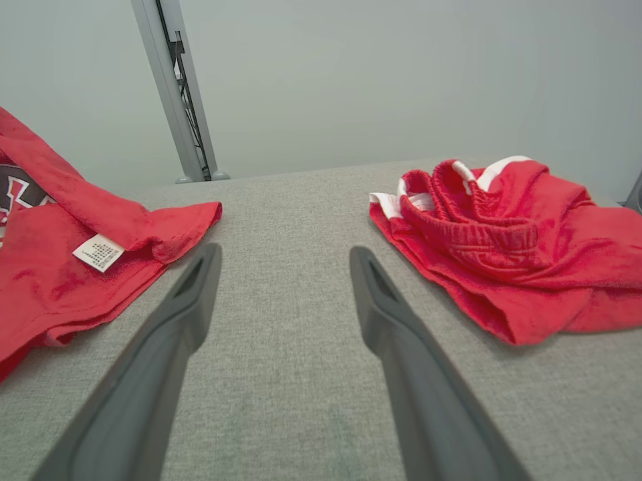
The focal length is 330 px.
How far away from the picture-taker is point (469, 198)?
24.0cm

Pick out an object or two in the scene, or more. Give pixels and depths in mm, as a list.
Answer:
- jersey [50, 267]: 195 mm

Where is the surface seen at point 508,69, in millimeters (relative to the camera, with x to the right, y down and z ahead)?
(337, -309, 605)

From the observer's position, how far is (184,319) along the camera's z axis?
0.075m

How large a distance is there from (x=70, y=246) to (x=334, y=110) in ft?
1.699

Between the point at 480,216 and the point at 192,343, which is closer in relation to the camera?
the point at 192,343

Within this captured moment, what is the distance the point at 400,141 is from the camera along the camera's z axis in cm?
66.2

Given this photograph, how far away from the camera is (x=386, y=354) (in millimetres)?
79

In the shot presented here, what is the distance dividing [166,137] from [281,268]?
50.6cm

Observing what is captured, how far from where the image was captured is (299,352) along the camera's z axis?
17.4cm

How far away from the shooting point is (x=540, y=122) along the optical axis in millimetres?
668

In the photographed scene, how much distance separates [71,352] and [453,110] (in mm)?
687

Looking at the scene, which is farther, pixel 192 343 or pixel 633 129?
pixel 633 129

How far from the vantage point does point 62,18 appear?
0.466 meters

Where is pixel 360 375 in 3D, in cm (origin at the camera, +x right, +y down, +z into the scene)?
(1.9, 6.7, 16.4)

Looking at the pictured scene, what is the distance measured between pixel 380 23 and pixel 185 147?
16.28 inches

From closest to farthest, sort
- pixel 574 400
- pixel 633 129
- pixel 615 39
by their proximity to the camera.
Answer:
pixel 574 400, pixel 615 39, pixel 633 129

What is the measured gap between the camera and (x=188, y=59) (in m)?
0.535
